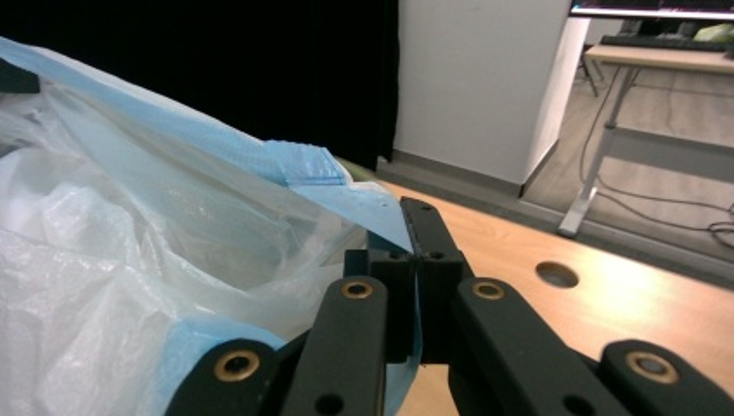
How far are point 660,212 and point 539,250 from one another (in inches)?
67.43

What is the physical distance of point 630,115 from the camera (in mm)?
2957

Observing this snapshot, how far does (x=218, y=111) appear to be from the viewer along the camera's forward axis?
1.34 m

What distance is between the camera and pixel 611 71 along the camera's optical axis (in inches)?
163.13

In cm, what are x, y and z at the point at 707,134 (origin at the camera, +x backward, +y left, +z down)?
(-260.3, -237.4, -50.8)

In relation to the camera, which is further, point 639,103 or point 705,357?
point 639,103

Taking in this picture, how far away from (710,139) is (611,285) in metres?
2.96

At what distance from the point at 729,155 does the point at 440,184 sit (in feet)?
3.75

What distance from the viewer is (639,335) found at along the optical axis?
0.38 meters

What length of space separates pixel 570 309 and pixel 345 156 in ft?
4.74

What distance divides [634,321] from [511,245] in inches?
6.26

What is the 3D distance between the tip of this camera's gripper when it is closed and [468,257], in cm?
39.7

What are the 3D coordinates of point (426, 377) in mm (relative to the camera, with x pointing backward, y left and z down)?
(-338, -54, 153)

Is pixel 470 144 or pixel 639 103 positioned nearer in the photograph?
pixel 470 144

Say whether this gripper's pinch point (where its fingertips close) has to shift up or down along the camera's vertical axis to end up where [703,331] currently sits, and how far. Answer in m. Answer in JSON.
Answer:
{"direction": "down", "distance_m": 0.121}

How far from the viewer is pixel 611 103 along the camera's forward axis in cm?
322.1

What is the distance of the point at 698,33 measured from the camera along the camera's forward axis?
4.454ft

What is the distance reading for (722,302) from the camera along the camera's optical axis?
0.42 metres

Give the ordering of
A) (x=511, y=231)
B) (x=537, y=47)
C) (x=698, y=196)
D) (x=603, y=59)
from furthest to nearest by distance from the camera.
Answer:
(x=698, y=196)
(x=537, y=47)
(x=603, y=59)
(x=511, y=231)

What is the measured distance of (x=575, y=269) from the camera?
46.6 centimetres

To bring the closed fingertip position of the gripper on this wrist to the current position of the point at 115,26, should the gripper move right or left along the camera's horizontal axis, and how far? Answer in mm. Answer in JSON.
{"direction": "left", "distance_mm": 676}

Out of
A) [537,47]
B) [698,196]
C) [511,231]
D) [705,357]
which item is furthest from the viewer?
[698,196]

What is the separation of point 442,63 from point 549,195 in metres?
0.84

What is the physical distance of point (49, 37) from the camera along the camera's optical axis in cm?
90.2

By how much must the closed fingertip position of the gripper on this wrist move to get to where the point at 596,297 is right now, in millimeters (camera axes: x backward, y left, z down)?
(-314, -253, 96)

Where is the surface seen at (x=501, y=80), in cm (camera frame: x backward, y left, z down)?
(-167.4, -60.2, -56.5)

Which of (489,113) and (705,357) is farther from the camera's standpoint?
(489,113)
